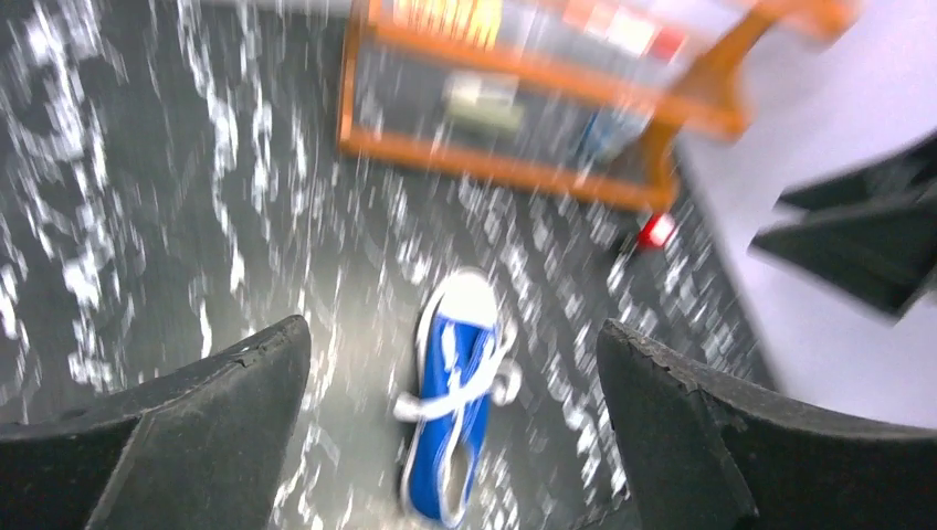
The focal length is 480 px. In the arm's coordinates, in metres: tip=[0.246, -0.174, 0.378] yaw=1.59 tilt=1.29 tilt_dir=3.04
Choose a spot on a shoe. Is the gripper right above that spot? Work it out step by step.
Shoe: at (470, 378)
Where the gripper would land: (305, 420)
Gap right in the image ≈ 0.144 m
Gap up in the image ≈ 0.041 m
Image right, in the arm's axes = (cos(yaw), sin(yaw)) = (cos(1.59), sin(1.59)) = (-0.019, 1.000)
Image up, in the arm's axes = (-sin(yaw), cos(yaw)) = (-1.000, -0.019)
Move = gap right × image right + gap up × image up = 0.144 × (-0.019, 1.000) + 0.041 × (-1.000, -0.019) = (-0.044, 0.143) m
Target = tip + move = (0.246, -0.174) + (-0.044, 0.143) = (0.202, -0.031) m
Distance to move = √((-0.044)² + 0.143²) = 0.150 m
Lined up (within 0.02 m)? 0.150 ≥ 0.02, so no
